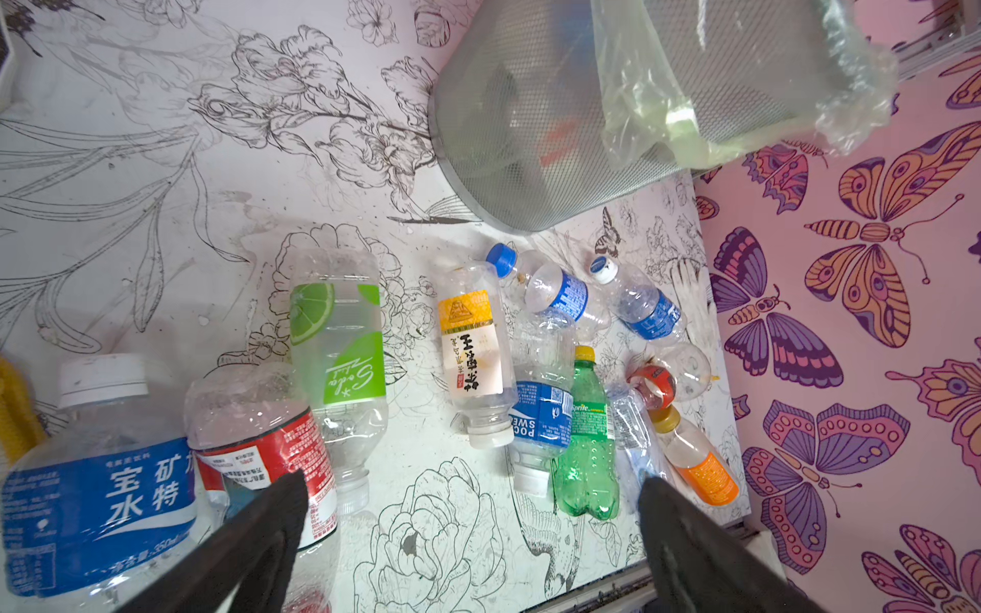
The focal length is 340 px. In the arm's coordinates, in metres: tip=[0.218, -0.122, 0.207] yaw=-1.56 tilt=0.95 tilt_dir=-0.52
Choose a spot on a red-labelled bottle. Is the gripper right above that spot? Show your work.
Red-labelled bottle: pixel (264, 440)
Where the gripper would land: (335, 452)
Offset right in the image: about -0.041 m
Offset up in the image: about 0.008 m
Image right, in the arm's axes = (cos(yaw), sin(yaw)) = (cos(-1.56), sin(-1.56)) = (0.011, -1.000)
Image up, in the arm's axes = (-sin(yaw), cos(yaw)) = (1.000, 0.011)
Move = offset right * image right + offset up * image up = -0.041 * (0.011, -1.000) + 0.008 * (1.000, 0.011) = (0.008, 0.041) m
Target = tip + move = (0.218, -0.122) + (0.008, 0.041) = (0.226, -0.081) m
Distance to move = sqrt(0.008^2 + 0.041^2) = 0.042 m
Lined up (within 0.02 m)? 0.042 >= 0.02, so no
